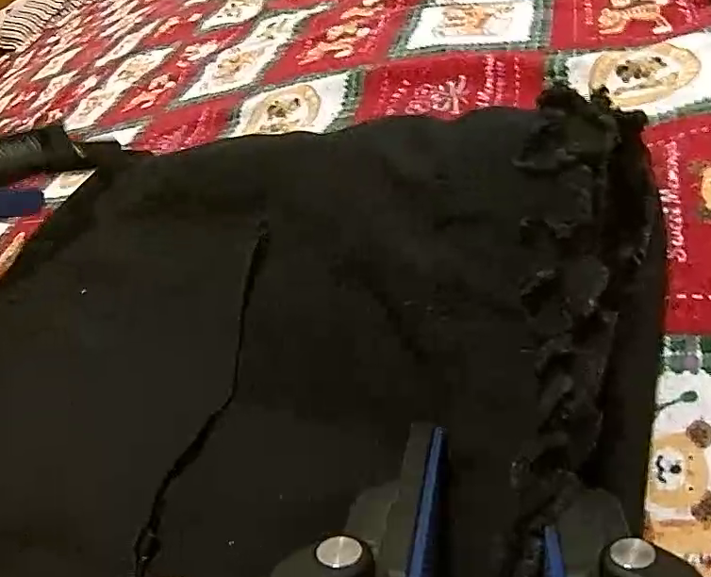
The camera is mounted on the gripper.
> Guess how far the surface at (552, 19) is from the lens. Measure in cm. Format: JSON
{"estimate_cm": 29.5}
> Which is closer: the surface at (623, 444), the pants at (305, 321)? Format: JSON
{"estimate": "surface at (623, 444)"}
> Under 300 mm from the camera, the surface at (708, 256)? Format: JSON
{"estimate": true}
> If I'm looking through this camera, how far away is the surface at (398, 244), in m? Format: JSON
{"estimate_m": 0.157}
